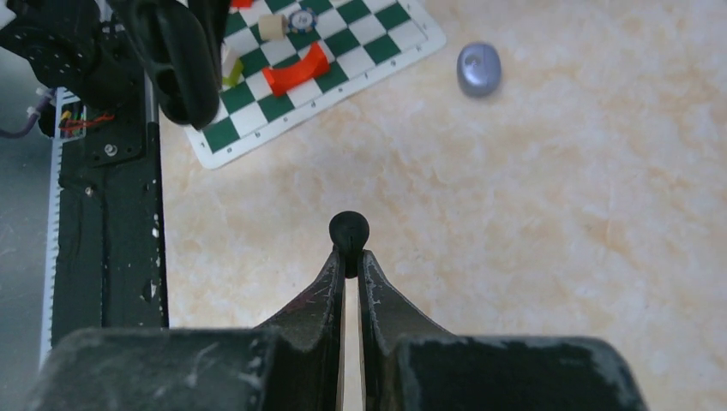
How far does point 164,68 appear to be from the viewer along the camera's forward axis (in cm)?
19.0

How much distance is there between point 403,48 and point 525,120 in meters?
0.171

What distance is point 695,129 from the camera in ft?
1.292

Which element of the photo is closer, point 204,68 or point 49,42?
point 204,68

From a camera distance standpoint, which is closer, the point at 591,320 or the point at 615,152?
the point at 591,320

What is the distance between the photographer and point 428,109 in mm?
429

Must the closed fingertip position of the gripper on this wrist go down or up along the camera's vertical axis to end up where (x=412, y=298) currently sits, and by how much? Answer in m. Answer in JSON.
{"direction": "down", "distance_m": 0.068}

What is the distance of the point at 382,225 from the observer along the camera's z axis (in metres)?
0.391

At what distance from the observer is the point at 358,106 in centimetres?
43.8

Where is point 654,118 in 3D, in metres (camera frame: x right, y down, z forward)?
(0.319, -0.098, 0.402)

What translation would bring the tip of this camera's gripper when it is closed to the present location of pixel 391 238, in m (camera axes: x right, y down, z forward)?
(0.033, 0.011, 0.237)

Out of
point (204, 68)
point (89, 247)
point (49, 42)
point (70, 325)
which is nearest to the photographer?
point (204, 68)

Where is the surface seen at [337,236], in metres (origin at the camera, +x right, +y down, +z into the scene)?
(-0.010, 0.011, 0.139)

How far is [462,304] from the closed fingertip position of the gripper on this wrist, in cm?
24.4

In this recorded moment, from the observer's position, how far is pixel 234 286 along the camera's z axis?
384mm

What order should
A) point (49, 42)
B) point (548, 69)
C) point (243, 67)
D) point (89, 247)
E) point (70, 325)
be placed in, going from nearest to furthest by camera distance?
point (49, 42), point (70, 325), point (89, 247), point (548, 69), point (243, 67)

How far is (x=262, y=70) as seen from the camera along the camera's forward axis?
0.441 meters

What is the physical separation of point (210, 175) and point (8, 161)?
263 millimetres

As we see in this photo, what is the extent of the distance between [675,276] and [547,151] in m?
0.168

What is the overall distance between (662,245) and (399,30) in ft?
1.232

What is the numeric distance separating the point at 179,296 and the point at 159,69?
27.0cm

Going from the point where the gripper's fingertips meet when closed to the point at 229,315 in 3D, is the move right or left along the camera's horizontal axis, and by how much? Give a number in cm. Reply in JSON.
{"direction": "left", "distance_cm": 13.3}

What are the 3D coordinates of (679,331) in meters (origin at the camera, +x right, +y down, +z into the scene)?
(0.289, 0.113, 0.335)

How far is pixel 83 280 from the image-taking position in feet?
1.291

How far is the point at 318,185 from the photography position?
412mm

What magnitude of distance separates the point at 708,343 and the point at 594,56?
1.049ft

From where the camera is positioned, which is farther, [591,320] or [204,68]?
[591,320]
